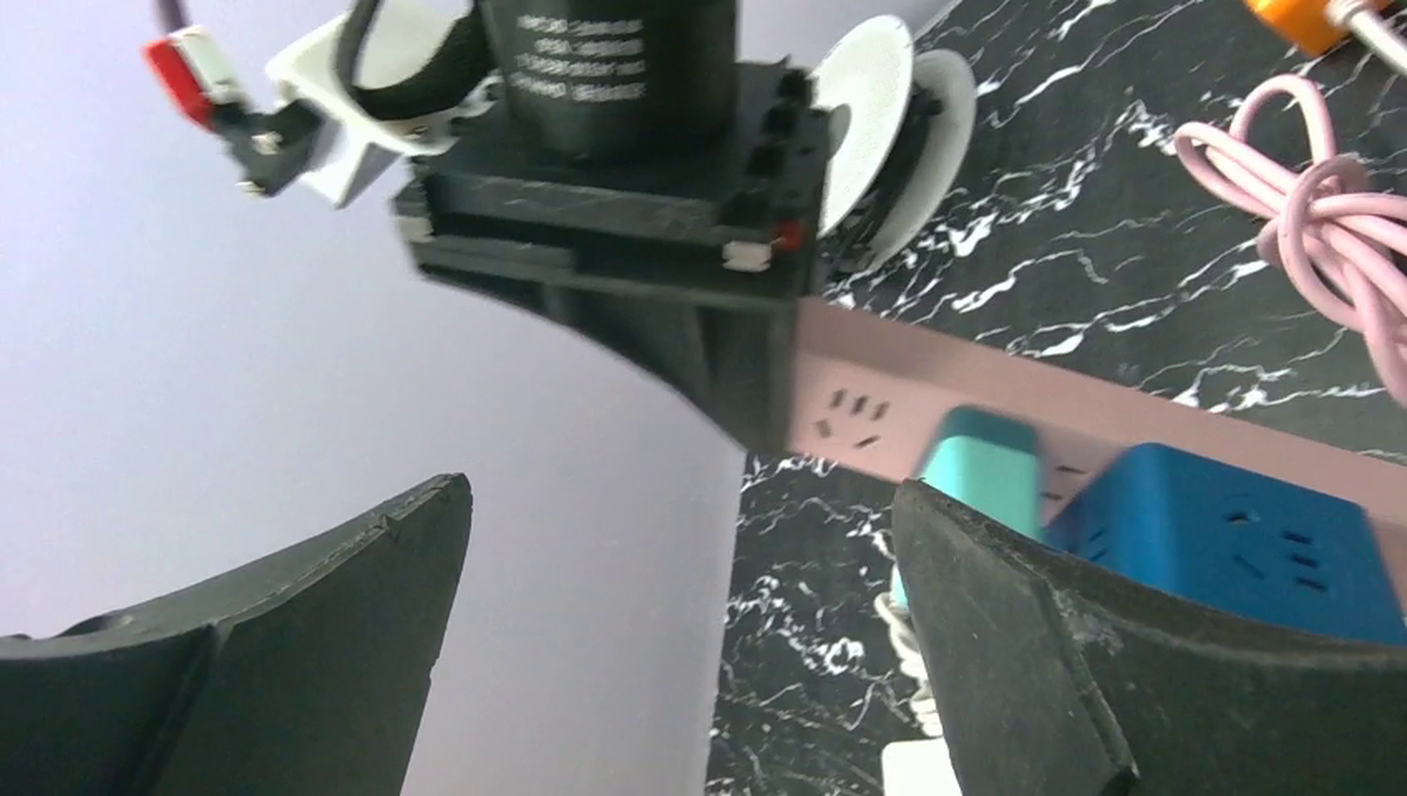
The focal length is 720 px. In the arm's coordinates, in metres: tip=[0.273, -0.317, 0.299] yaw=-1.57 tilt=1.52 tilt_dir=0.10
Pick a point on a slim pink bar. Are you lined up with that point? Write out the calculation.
Slim pink bar: at (921, 373)
Spot straight below the gripper: (1355, 657)
Gap right in the image ≈ 0.009 m (measured parallel to the ground, though from here the point appears left of the landing spot)
Gap up in the image ≈ 0.048 m
Image right, in the arm's axes = (cos(yaw), sin(yaw)) = (cos(-1.57), sin(-1.57)) = (0.001, -1.000)
Image up, in the arm's axes = (-sin(yaw), cos(yaw)) = (1.000, 0.001)
Move = gap right × image right + gap up × image up = 0.009 × (0.001, -1.000) + 0.048 × (1.000, 0.001) = (0.048, -0.009) m
Goal = tip + move = (0.273, -0.317) + (0.048, -0.009) = (0.321, -0.326) m
Distance to move = √(0.048² + (-0.009)²) = 0.049 m
Lined up (within 0.02 m)? 0.049 ≥ 0.02, so no
